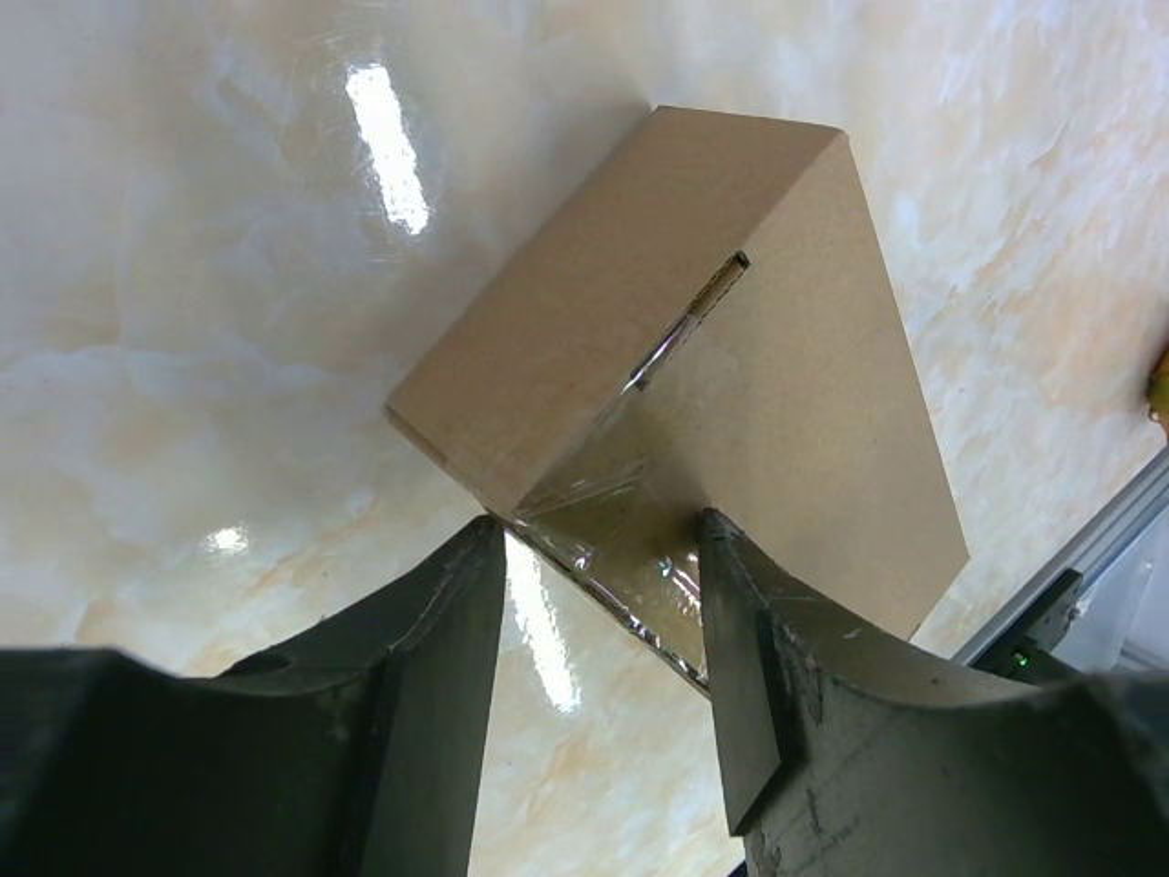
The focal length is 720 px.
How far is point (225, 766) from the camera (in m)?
0.048
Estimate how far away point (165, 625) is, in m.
0.141
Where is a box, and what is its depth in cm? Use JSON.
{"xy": [687, 348], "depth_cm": 12.4}
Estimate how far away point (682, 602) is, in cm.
15.1
